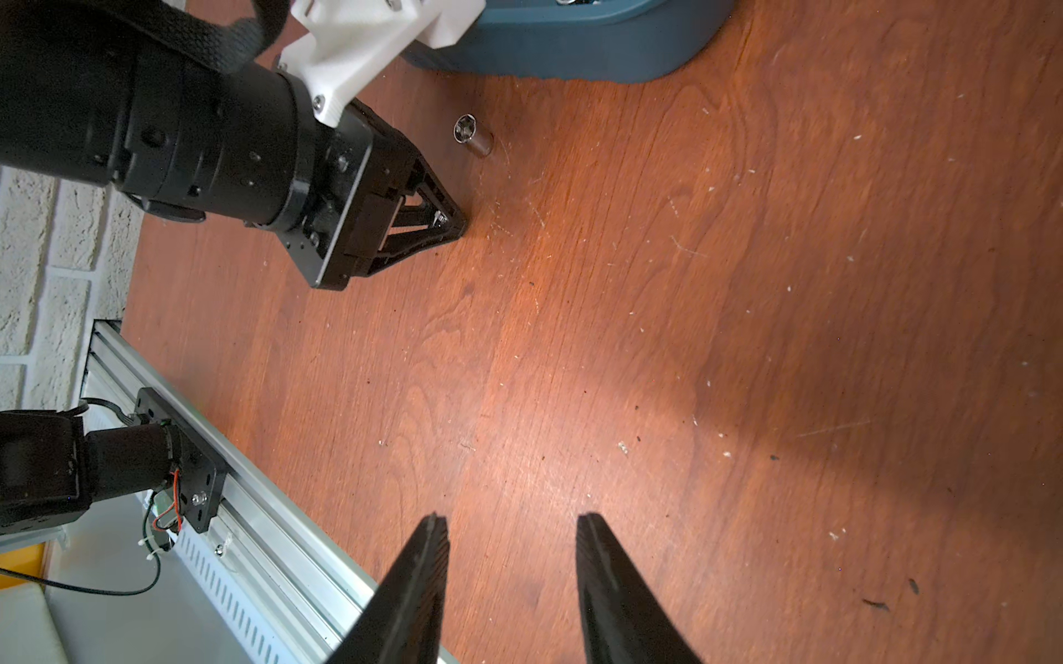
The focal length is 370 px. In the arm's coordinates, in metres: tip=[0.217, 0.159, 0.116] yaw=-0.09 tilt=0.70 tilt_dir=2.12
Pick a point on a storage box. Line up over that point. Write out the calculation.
Storage box: pixel (576, 51)
Where the gripper would land: (614, 451)
Error right in the image ~ -0.007 m
Error up in the image ~ 0.177 m
Image right, in the arm's axes = (cos(yaw), sin(yaw)) = (cos(-0.09), sin(-0.09)) = (0.996, -0.090)
Image up, in the arm's axes = (-sin(yaw), cos(yaw)) = (0.090, 0.996)
Move = error right * image right + error up * image up = -0.007 * (0.996, -0.090) + 0.177 * (0.090, 0.996) = (0.009, 0.177) m
Target = tip + move = (0.217, 0.159) + (0.009, 0.177) = (0.226, 0.336) m
Distance to move = sqrt(0.009**2 + 0.177**2) = 0.177 m
Lined up already (within 0.02 m)? 0.177 >= 0.02, so no
